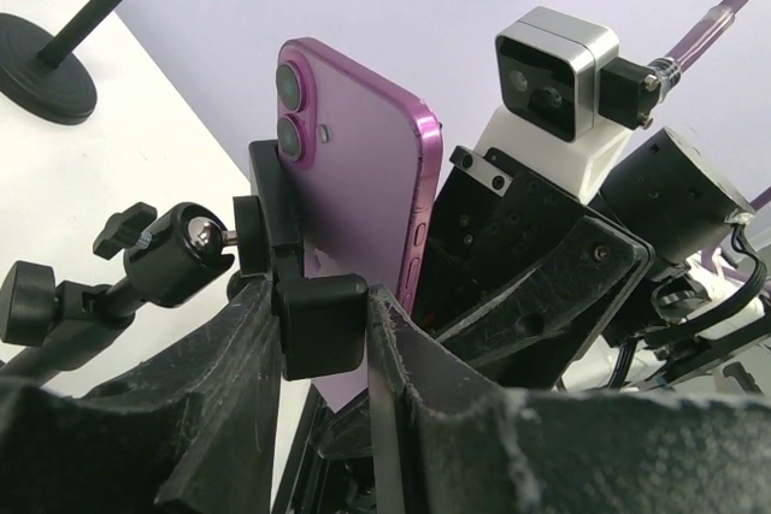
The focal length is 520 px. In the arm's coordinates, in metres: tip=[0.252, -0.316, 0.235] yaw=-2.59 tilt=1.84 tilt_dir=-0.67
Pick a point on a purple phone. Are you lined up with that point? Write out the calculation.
Purple phone: pixel (360, 141)
Spot straight below the gripper: (324, 288)
Gap right in the picture ≈ -0.024 m, after correcting for the viewing angle (in raw pixels, the point is right of the landing spot)
Gap up in the picture ≈ 0.010 m
Picture right, in the arm's axes = (cos(yaw), sin(yaw)) = (cos(-2.59), sin(-2.59)) = (-0.852, -0.524)
Picture up, in the arm's axes = (-sin(yaw), cos(yaw)) = (0.524, -0.852)
Move = gap right × picture right + gap up × picture up = -0.024 × (-0.852, -0.524) + 0.010 × (0.524, -0.852) = (0.026, 0.004) m
Target = tip + move = (0.252, -0.316) + (0.026, 0.004) = (0.278, -0.312) m
Length of the move = √(0.026² + 0.004²) = 0.026 m
Lined up (within 0.02 m)? 0.026 ≥ 0.02, so no
